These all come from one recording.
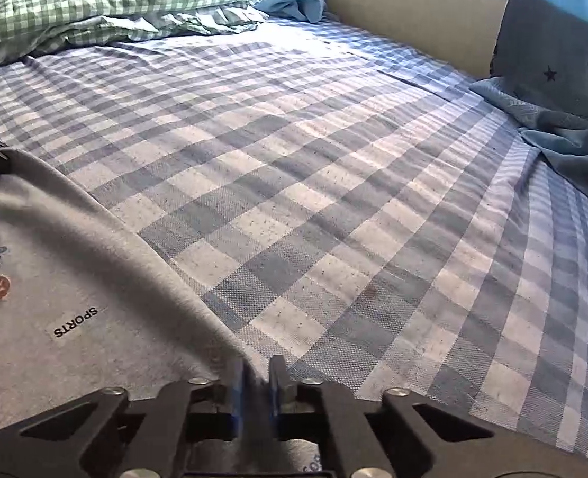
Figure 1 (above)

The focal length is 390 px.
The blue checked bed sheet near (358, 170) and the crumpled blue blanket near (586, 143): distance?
49 centimeters
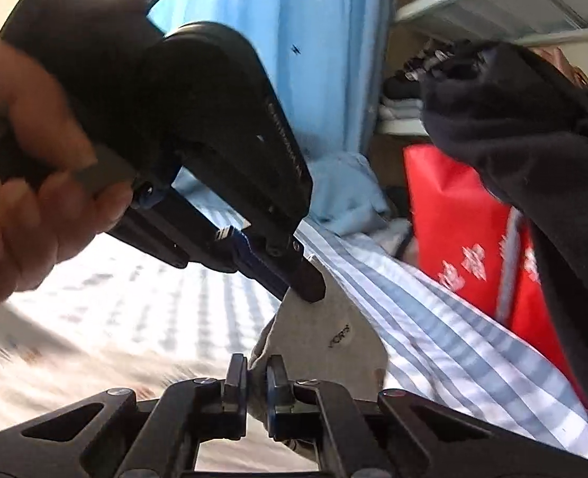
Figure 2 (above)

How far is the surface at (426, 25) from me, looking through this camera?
135 centimeters
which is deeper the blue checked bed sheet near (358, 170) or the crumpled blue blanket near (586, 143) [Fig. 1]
the crumpled blue blanket
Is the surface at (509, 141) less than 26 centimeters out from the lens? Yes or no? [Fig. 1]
no
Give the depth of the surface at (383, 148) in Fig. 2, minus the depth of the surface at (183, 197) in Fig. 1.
120 centimeters
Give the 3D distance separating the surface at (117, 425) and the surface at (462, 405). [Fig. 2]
32 centimeters
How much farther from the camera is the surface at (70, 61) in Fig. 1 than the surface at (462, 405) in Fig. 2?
15 centimeters
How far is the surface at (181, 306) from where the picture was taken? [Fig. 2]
41 centimeters
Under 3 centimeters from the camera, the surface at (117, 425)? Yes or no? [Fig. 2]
no
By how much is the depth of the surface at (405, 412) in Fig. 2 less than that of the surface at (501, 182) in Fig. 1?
32 centimeters
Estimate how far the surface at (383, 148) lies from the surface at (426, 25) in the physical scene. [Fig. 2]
55 centimeters
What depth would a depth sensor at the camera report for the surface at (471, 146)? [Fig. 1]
46 centimeters
